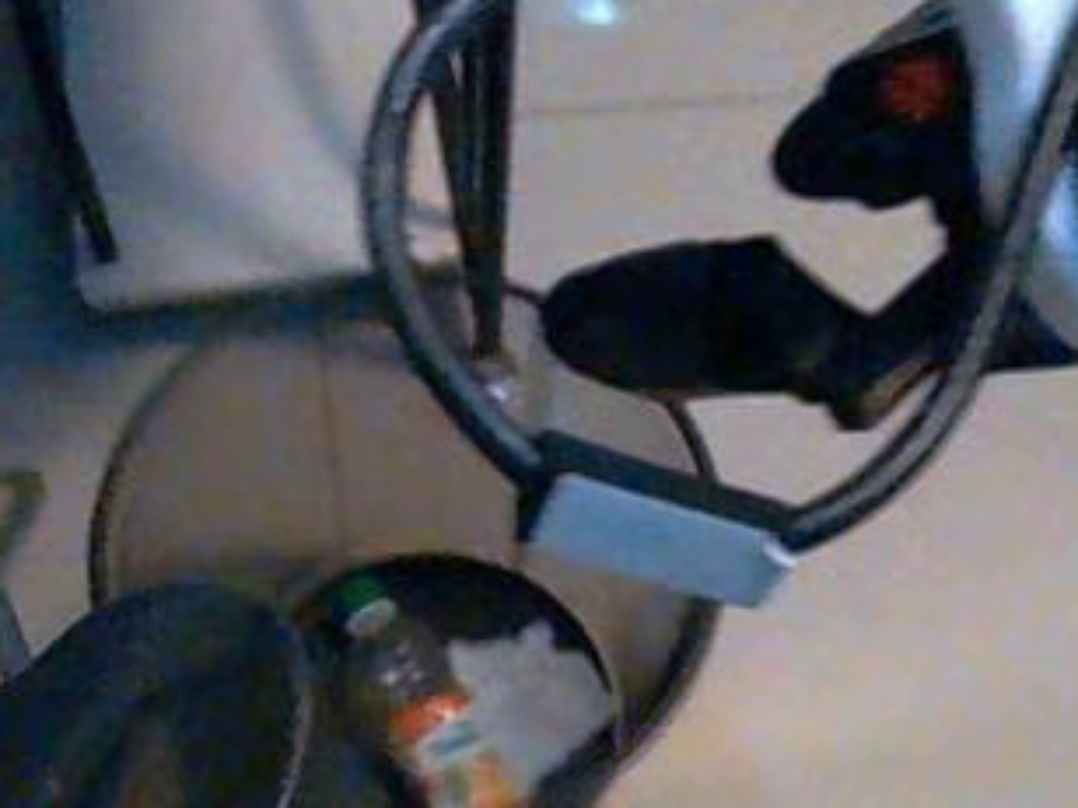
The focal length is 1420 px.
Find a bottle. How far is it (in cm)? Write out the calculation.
Location: (407, 694)
Edge pixels: (368, 733), (459, 682)
Size in pixels = √((459 − 368)² + (733 − 682)²) = 104 px
Real size ≈ 5.2 cm
Distance from the camera = focal length × real size / size in pixels = 1420 × 5.2 / 104 = 71.0 cm
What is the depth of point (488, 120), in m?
0.68
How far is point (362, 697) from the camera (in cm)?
71.1
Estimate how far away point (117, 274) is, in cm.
78.7
